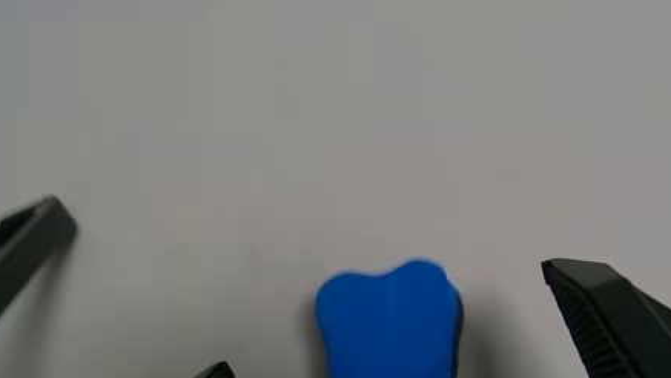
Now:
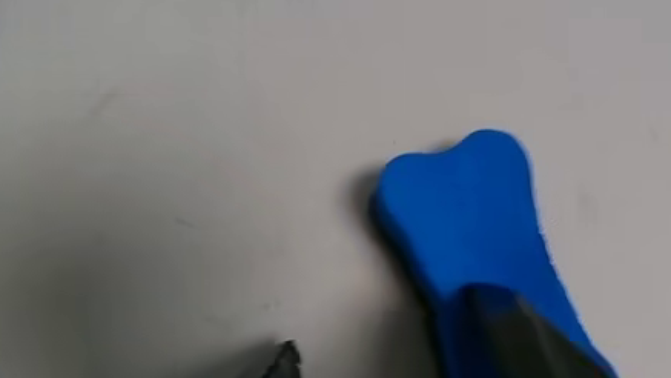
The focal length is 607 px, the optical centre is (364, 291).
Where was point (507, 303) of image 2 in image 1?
on the gripper
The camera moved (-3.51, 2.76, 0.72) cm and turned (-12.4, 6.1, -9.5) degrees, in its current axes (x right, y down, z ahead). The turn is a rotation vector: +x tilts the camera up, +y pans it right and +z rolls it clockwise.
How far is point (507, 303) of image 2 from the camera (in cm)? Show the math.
Match in image 1: it moves with the camera, so can't triangulate
Depth ≈ 11.8 cm
